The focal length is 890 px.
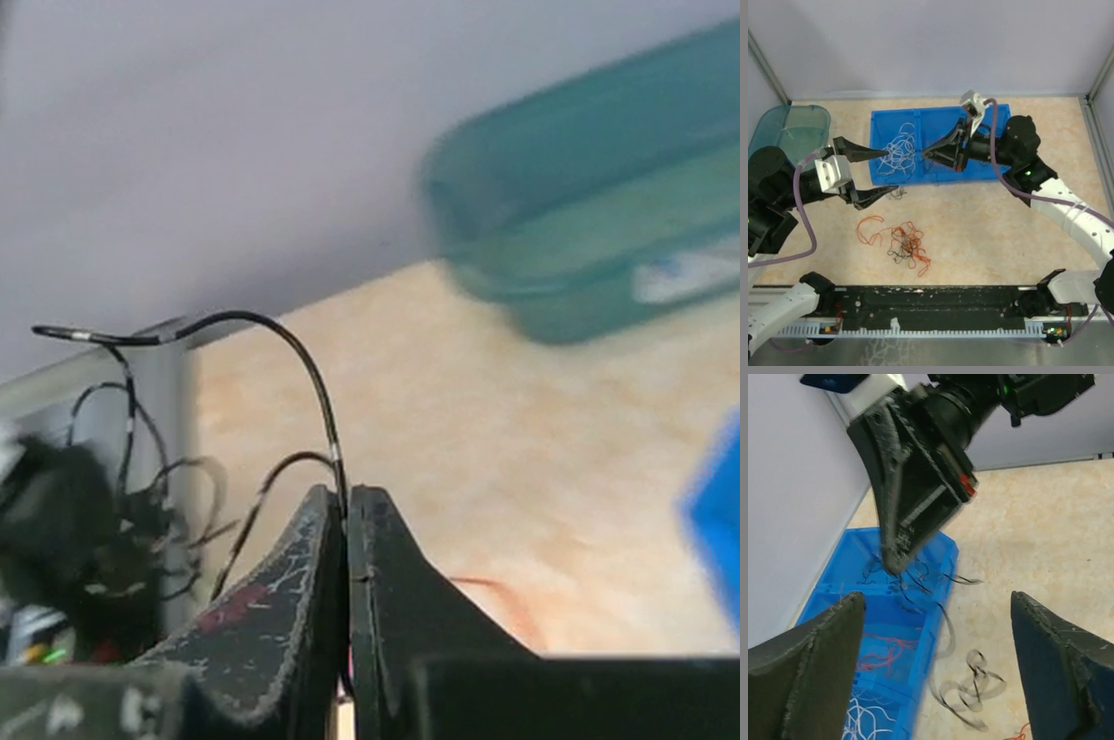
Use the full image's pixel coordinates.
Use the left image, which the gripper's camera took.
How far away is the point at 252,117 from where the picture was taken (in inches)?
28.70

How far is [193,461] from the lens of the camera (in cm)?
69.8

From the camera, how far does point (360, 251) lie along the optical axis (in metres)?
0.825

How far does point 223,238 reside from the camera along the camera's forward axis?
79.8 centimetres

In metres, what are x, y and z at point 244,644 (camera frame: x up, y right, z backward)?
(-0.025, -0.011, -0.080)

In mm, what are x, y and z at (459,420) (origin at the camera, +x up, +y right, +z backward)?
(-36, 63, -631)

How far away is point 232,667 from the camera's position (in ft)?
0.244

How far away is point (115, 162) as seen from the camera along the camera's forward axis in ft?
2.418

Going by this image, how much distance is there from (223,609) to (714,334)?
57.7 centimetres

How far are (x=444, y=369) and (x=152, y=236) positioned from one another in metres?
0.299

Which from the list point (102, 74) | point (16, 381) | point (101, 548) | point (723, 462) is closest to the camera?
point (723, 462)

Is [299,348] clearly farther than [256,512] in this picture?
Yes

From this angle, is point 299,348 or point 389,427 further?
point 299,348

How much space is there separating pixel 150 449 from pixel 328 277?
0.774 feet

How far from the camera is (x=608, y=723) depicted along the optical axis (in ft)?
0.105

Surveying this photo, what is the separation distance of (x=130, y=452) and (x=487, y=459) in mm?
307

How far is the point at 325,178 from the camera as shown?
30.46 inches

